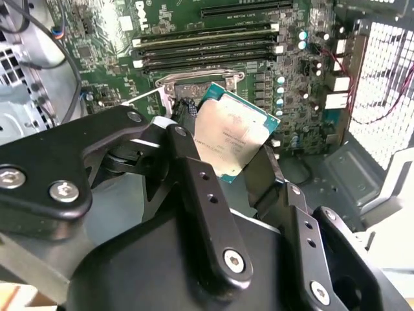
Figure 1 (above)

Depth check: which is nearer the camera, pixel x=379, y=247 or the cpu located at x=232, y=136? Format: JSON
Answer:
{"estimate": "cpu located at x=232, y=136"}
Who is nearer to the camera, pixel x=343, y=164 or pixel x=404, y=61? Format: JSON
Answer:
{"estimate": "pixel x=404, y=61"}
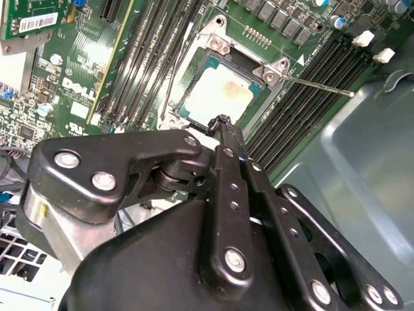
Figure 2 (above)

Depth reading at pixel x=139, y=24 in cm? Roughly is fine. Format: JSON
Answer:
{"estimate_cm": 18}
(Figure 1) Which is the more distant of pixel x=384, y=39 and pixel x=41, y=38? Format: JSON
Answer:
{"estimate": "pixel x=41, y=38"}
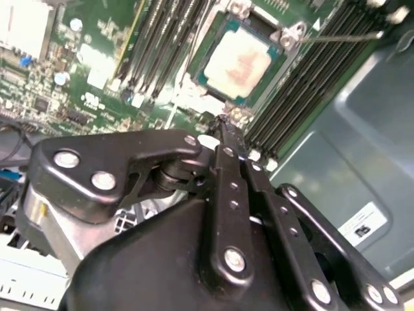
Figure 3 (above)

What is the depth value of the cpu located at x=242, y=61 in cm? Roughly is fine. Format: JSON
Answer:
{"estimate_cm": 20}
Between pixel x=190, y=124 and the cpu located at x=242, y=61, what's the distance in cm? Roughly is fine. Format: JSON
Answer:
{"estimate_cm": 7}
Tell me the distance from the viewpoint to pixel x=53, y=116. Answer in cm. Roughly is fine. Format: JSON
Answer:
{"estimate_cm": 23}
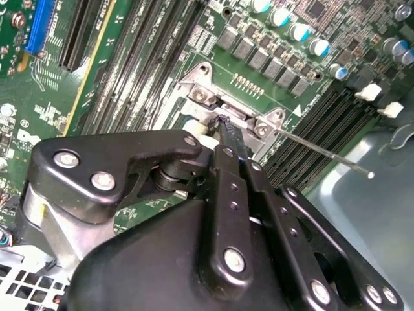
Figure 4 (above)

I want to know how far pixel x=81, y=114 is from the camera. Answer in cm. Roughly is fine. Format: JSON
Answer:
{"estimate_cm": 14}
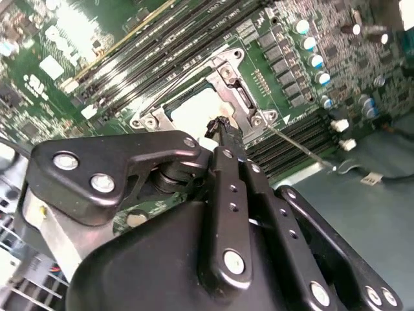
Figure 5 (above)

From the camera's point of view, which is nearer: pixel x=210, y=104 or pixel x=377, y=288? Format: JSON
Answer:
{"estimate": "pixel x=377, y=288"}
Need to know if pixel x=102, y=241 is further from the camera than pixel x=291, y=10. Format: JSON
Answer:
{"estimate": false}
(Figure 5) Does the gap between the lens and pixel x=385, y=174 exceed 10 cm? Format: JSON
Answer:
{"estimate": true}
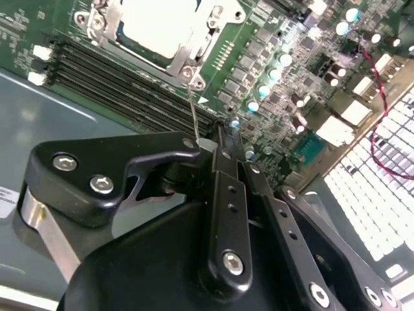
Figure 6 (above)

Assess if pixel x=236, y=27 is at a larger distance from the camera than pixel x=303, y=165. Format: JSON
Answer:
{"estimate": false}
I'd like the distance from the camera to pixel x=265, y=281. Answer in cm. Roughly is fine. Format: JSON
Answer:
{"estimate_cm": 7}
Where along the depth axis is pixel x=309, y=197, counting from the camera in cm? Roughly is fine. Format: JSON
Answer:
{"estimate_cm": 20}
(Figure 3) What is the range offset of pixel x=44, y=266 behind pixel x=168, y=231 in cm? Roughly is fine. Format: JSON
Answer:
{"estimate_cm": 15}
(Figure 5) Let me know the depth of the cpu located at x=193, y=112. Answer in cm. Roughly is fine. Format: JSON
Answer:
{"estimate_cm": 19}
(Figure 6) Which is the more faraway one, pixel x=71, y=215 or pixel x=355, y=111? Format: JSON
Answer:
{"estimate": "pixel x=355, y=111"}
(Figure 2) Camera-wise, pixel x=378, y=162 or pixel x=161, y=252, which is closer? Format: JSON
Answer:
{"estimate": "pixel x=161, y=252"}
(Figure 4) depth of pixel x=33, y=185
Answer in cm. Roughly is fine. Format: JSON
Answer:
{"estimate_cm": 7}
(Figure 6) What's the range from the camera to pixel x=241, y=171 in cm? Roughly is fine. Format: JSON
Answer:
{"estimate_cm": 12}
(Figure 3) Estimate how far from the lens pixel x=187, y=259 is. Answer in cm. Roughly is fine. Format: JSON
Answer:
{"estimate_cm": 7}
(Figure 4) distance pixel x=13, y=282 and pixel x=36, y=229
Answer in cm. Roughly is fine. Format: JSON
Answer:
{"estimate_cm": 23}
